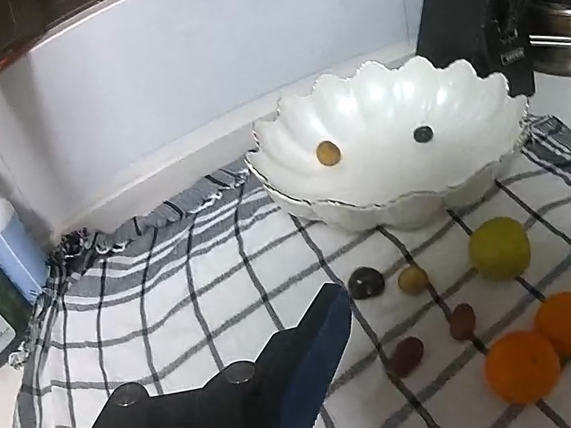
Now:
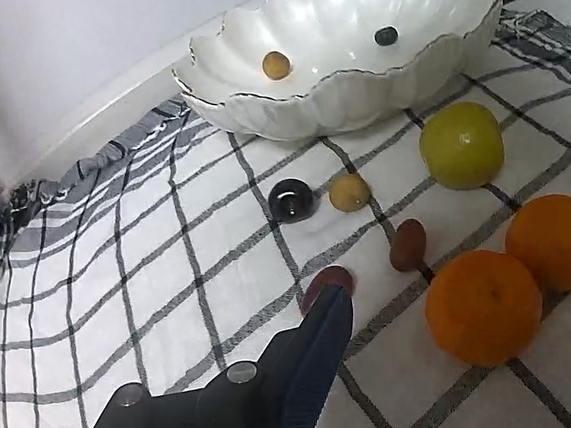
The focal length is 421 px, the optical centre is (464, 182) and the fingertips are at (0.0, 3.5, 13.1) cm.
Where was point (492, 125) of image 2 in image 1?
[519, 227]
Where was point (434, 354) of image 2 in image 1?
[483, 397]
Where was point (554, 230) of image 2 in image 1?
[569, 316]
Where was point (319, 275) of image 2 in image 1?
[398, 344]
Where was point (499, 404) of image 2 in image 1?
out of view
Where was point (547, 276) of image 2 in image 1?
[563, 347]
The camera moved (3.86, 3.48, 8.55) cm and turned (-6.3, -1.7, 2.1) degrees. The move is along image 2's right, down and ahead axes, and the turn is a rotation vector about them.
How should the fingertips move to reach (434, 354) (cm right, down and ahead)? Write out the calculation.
Match in image 1: (483, 397)
Lens distortion: too large to triangulate
Depth by eye ≈ 17.3 cm
Right of the camera ≈ -1.3 cm
Down from the camera ≈ 7.5 cm
Offset = (right, down, depth) - fingertips = (-1.3, 7.5, 17.3) - (0.0, 3.5, 13.1) = (-1.3, 4.0, 4.2) cm
Between the fingers? no
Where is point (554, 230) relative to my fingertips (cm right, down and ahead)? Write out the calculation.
Match in image 1: (569, 316)
Lens distortion: too large to triangulate
Depth by eye ≈ 17.5 cm
Right of the camera = (x - centre x) · depth / focal length = (554 - 464) · 17.5 / 421 = 3.7 cm
Down from the camera = (y - centre y) · depth / focal length = (230 - 182) · 17.5 / 421 = 2.0 cm
Offset = (right, down, depth) - fingertips = (3.7, 2.0, 17.5) - (0.0, 3.5, 13.1) = (3.7, -1.5, 4.4) cm
Between the fingers? no
